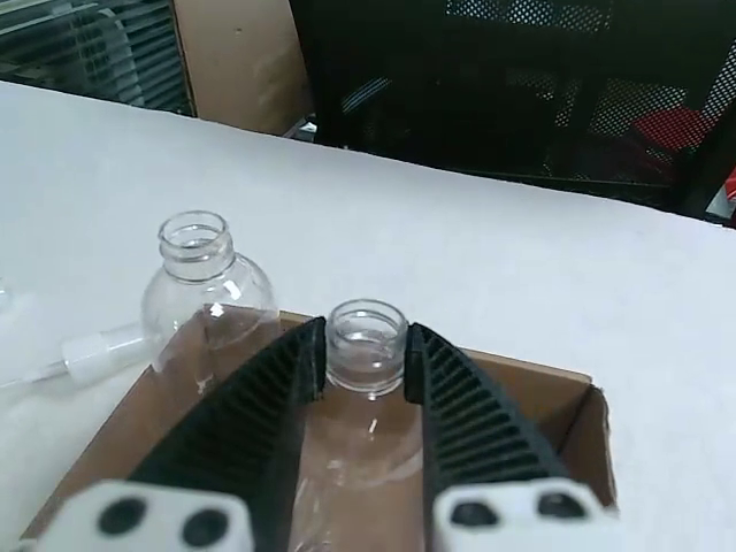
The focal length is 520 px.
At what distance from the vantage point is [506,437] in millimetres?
95

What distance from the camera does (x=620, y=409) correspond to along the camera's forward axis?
0.835 ft

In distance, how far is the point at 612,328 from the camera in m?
0.298

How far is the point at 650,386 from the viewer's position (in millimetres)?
267

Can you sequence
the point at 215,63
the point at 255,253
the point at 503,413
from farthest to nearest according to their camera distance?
1. the point at 215,63
2. the point at 255,253
3. the point at 503,413

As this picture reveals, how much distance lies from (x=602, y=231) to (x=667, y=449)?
17.4 cm

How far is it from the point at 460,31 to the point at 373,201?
23.4cm

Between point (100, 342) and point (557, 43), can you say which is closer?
point (100, 342)

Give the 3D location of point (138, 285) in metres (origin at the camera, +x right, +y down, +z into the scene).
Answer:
(-0.141, 0.006, 0.307)

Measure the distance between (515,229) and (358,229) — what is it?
112 millimetres

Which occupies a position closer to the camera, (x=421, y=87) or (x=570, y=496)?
(x=570, y=496)

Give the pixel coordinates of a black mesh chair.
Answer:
(597, 109)

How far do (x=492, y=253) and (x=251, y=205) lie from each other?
175mm

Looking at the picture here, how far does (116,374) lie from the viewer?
10.12 inches

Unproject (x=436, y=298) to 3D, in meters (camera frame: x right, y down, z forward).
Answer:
(0.035, 0.013, 0.311)

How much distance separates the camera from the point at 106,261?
1.054 feet

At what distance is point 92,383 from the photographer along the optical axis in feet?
0.823

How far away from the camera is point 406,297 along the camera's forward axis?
0.311m
